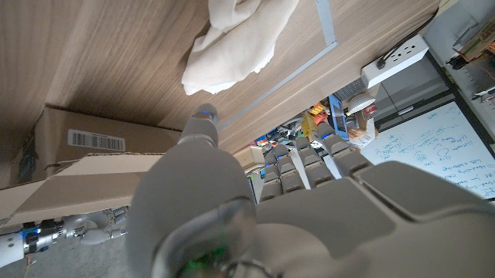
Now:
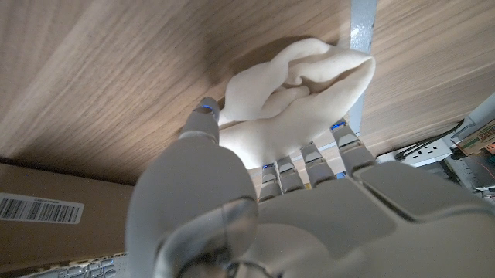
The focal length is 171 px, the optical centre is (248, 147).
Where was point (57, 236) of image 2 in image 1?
hidden
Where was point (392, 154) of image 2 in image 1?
[374, 63]
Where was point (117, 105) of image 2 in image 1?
[132, 40]
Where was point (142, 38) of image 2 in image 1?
out of view
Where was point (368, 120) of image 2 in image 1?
[340, 25]
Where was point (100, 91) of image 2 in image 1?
[119, 28]
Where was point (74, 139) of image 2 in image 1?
[106, 80]
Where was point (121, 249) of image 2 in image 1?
hidden
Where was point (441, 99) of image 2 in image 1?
out of view
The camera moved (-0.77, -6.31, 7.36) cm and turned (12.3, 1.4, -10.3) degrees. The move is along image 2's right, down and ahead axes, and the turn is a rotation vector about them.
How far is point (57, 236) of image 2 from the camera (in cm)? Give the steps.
Same point in image 1: hidden, so can't triangulate
Depth ≈ 20.6 cm
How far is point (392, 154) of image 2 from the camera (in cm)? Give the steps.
Same point in image 1: (374, 63)
Lens distortion: small, but non-square pixels can throw off triangulation
Depth ≈ 45.7 cm
